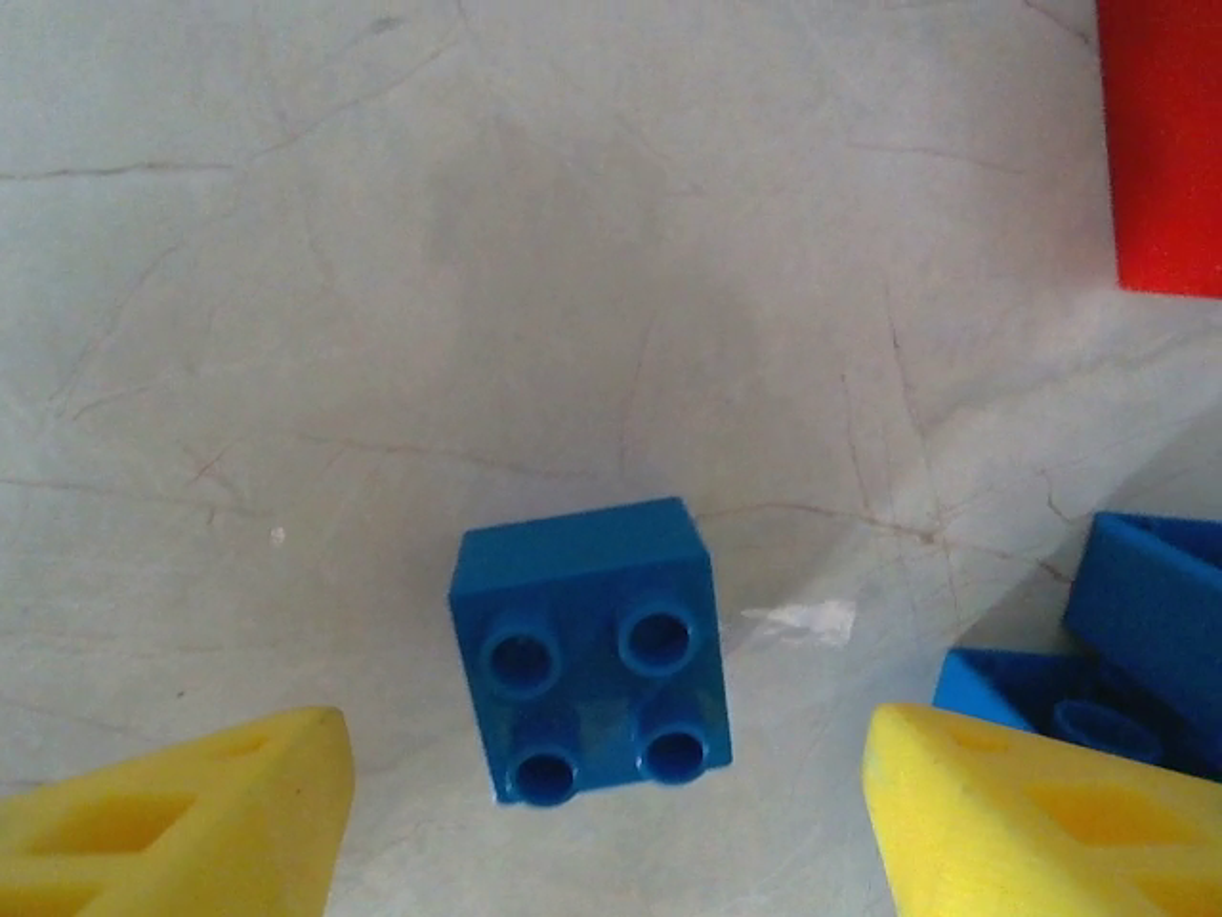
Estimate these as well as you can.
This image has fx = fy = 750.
> If the screen darkens row by row starting at the top, which of the blue brick at (x=583, y=612) or the red square plastic brick at (x=1159, y=46) goes dark first?
the red square plastic brick
> If the arm picks up objects in order from the right of the image to the left, which does it grab first, the blue brick at (x=583, y=612) or the red square plastic brick at (x=1159, y=46)?
the red square plastic brick
> Looking from the bottom of the picture upward, is the red square plastic brick at (x=1159, y=46) seen later than the blue brick at (x=583, y=612)?
yes
> If the red square plastic brick at (x=1159, y=46) slid into the blue brick at (x=583, y=612), which way would the blue brick at (x=583, y=612) get knocked from the camera's view, right or left?
left
